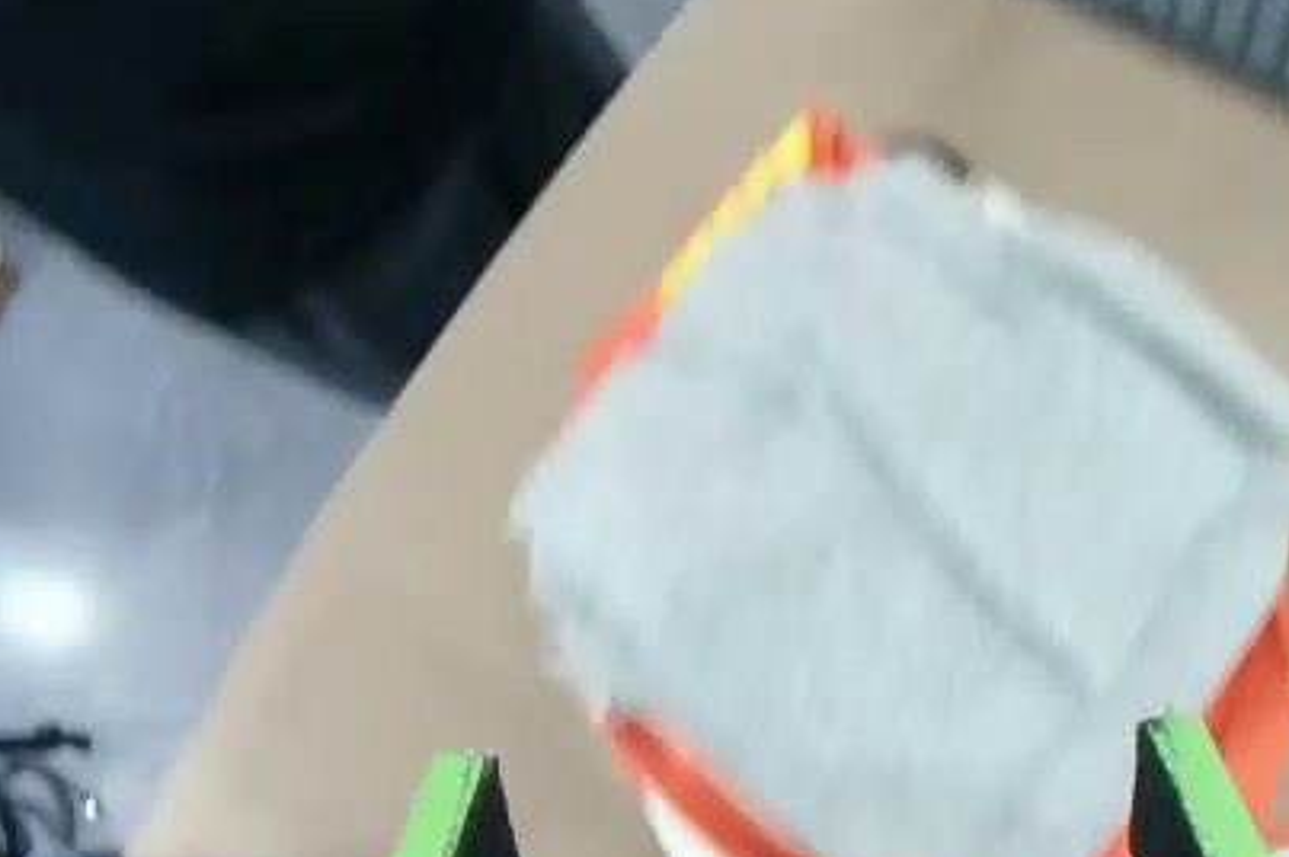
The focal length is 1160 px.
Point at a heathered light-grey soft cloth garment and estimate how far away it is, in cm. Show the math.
Pixel: (938, 494)
Edge pixels: (730, 781), (1124, 242)
Span in pixels = √((1124 − 730)² + (781 − 242)²) = 668 px
Actual span ≈ 17.1 cm
Depth = focal length × actual span / span in pixels = 1160 × 17.1 / 668 = 29.7 cm
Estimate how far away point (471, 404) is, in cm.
49.5
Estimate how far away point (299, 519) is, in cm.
147.5
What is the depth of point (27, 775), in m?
1.44
